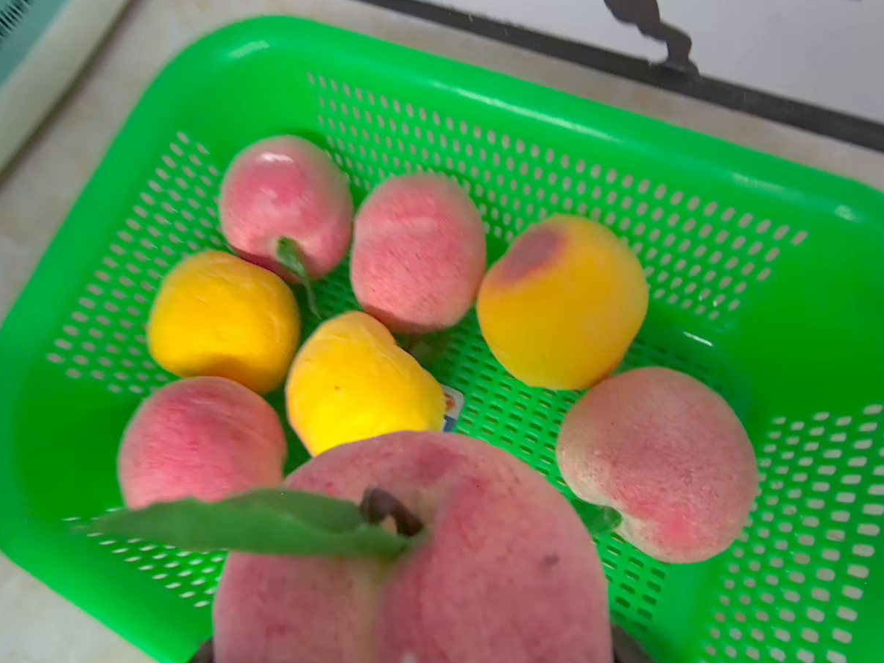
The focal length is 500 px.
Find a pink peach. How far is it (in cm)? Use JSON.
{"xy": [656, 456], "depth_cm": 20.5}
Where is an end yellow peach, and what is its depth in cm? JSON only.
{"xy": [563, 296], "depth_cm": 22.3}
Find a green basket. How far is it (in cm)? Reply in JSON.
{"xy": [818, 303], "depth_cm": 22.4}
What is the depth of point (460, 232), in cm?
23.9
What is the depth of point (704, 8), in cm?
31.5
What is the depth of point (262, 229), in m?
0.261
